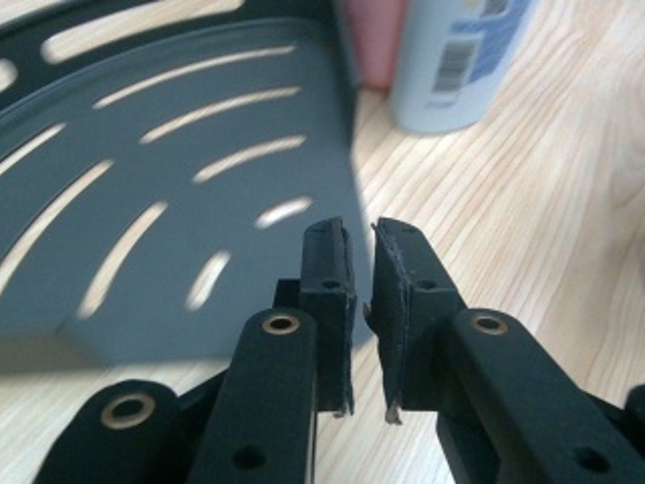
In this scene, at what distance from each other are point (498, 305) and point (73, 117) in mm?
226

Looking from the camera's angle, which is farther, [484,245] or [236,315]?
[484,245]

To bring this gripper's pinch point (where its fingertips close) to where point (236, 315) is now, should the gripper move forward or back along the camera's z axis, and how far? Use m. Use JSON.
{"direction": "forward", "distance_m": 0.053}

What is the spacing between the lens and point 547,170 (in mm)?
218

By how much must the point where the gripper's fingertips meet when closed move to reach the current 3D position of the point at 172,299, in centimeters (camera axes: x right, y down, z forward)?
(-6.7, 1.5, 5.6)

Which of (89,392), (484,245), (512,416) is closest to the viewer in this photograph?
(512,416)

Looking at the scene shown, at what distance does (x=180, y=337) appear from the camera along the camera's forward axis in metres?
0.161

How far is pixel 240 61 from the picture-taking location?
0.257 m

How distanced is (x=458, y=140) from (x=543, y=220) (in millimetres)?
60

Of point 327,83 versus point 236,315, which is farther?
point 327,83

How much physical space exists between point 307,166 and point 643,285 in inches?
6.08

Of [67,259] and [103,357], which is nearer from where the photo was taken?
[103,357]

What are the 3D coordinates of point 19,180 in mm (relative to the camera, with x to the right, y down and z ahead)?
(-141, -29, 201)

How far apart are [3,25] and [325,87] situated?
160 millimetres

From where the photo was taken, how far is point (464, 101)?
0.214 meters

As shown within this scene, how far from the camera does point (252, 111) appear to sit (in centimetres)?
23.3

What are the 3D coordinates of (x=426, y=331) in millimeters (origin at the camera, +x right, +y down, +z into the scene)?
(17, 15, 74)

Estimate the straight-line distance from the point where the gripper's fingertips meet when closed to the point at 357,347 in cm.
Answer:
5.9

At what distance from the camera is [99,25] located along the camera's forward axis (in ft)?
0.833

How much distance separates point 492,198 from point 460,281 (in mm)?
51

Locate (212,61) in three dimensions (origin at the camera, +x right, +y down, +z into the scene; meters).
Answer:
(-0.065, -0.106, 0.256)

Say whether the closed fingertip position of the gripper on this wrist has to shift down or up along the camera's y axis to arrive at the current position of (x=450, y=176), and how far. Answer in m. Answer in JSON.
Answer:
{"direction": "up", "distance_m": 0.039}

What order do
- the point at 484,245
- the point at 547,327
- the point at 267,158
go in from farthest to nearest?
the point at 267,158, the point at 484,245, the point at 547,327

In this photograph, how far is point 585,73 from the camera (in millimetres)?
266

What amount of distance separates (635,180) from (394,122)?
123mm

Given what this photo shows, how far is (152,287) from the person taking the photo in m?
0.172

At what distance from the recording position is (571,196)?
0.685 ft
